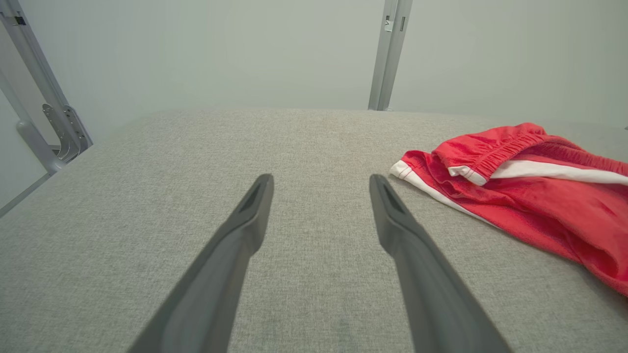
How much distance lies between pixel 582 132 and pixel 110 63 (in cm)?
116.1

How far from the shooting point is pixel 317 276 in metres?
0.18

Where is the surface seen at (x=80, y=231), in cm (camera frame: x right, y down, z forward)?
(-21.8, 6.0, 21.0)

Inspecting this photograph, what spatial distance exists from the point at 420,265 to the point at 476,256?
0.572 ft

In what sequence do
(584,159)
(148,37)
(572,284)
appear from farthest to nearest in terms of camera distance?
(148,37), (584,159), (572,284)

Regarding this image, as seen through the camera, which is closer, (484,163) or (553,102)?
(484,163)

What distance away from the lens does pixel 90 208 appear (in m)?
0.23

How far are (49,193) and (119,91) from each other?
62.9 centimetres

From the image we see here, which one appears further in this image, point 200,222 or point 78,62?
point 78,62

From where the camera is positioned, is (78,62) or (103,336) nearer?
(103,336)

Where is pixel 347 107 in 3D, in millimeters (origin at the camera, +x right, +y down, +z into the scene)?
(104, -190, 767)

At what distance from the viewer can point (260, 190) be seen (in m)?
0.09

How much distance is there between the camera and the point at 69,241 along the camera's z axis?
0.20m

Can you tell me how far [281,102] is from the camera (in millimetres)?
755

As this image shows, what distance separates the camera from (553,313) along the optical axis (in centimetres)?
16.5

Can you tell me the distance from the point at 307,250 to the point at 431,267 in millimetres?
145

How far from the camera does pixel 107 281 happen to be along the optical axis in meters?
0.17

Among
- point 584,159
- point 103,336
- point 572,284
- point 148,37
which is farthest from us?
point 148,37

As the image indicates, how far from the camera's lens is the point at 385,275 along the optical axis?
0.606 ft

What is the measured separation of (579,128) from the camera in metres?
0.44

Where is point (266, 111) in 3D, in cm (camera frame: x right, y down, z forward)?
(-8.9, -10.1, 43.5)

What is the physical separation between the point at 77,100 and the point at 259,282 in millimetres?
977

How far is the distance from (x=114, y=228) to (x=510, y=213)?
1.221 feet
